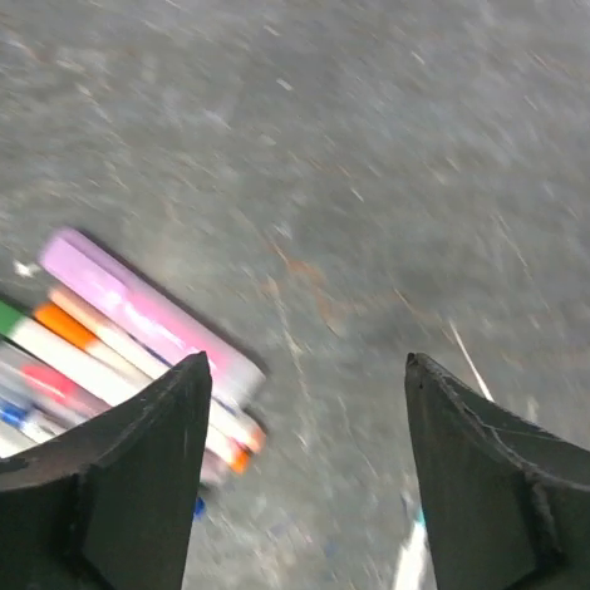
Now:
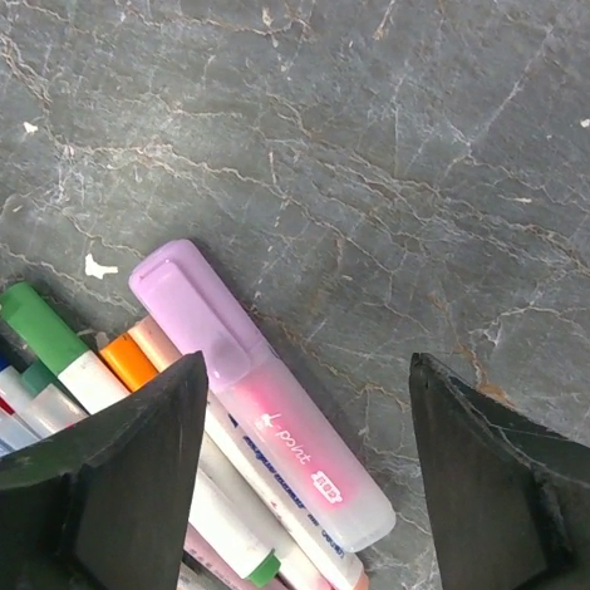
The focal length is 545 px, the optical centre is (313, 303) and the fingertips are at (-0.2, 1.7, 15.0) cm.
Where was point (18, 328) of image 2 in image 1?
out of view
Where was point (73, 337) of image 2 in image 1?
[18, 314]
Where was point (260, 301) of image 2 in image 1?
[131, 257]
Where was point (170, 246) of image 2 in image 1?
[61, 233]
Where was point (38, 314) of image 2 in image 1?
out of view
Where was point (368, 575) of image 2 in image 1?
[265, 432]
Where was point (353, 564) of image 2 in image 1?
[249, 423]
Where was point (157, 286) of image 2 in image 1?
[60, 260]
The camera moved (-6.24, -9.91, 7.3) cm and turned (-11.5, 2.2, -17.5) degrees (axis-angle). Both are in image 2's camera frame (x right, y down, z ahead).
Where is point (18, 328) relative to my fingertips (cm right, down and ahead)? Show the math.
Match in image 1: out of view, so can't triangulate
Estimated depth ≈ 16.4 cm
Right of the camera = (x - centre x) · depth / focal length = (18 - 313) · 16.4 / 545 = -8.9 cm
Down from the camera = (y - centre y) · depth / focal length = (328 - 303) · 16.4 / 545 = 0.8 cm
From the fingertips = (right, down, depth) - fingertips = (-8.9, 0.8, 16.4) - (-0.2, 1.7, 15.0) = (-8.7, -0.9, 1.4) cm
Between the fingers? no
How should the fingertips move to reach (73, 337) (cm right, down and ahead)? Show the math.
Match in image 1: (18, 314)
Lens distortion: small
Without the rotation = (18, 314) rotated by (11.5, -2.2, 17.5) degrees = (8, 106)
Shift in y = 106 - 337 = -231 px
Pixels from centre = 106 - 303 = -197 px
Depth = (focal length · move down - pixels from centre · move ahead) / shift = (545 · (-9.91) - (-197) · 7.3) / (-231) = (-5400.95 - (-1438.1)) / (-231) = -3962.85 / (-231) = 17.2 cm
Right of the camera = (x - centre x) · depth / focal length = (73 - 313) · 17.2 / 545 = -7.6 cm
Down from the camera = (y - centre y) · depth / focal length = (337 - 303) · 17.2 / 545 = 1.1 cm
From the fingertips = (right, down, depth) - fingertips = (-7.6, 1.1, 17.2) - (-0.2, 1.7, 15.0) = (-7.4, -0.6, 2.2) cm
Between the fingers? no
